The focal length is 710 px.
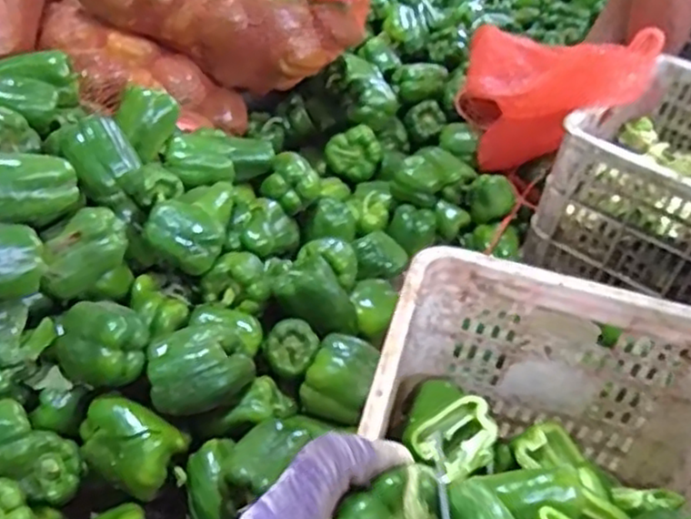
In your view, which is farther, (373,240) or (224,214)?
(373,240)

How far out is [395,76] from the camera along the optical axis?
136.9 centimetres

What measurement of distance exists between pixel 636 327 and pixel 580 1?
1485mm

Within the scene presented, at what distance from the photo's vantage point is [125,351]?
749mm

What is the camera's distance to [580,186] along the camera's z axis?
3.550 feet

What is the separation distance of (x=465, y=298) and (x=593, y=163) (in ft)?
1.240

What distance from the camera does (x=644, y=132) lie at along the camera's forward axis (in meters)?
1.298

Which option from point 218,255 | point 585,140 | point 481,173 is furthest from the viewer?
point 481,173

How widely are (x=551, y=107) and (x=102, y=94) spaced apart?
0.714 metres

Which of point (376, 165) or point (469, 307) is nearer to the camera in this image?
point (469, 307)

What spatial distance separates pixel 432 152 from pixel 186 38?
0.462m

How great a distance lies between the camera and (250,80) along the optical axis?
48.26 inches

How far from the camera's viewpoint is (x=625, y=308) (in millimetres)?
759

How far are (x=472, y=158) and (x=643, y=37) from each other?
31.5 centimetres

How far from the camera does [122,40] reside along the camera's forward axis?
3.818 feet

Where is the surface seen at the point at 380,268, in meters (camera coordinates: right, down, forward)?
(0.051, 0.013, 1.072)

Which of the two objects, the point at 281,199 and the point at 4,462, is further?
the point at 281,199

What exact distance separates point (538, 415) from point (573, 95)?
1.713 ft

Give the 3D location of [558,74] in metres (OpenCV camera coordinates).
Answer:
(0.325, -0.285, 1.126)

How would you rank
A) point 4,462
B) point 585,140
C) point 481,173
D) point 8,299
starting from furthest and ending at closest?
point 481,173 > point 585,140 > point 8,299 > point 4,462

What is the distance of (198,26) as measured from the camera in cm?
114.6

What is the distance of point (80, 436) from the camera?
77.8 centimetres

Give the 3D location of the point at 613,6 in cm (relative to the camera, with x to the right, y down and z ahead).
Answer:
(55.3, -52.5, 153.4)
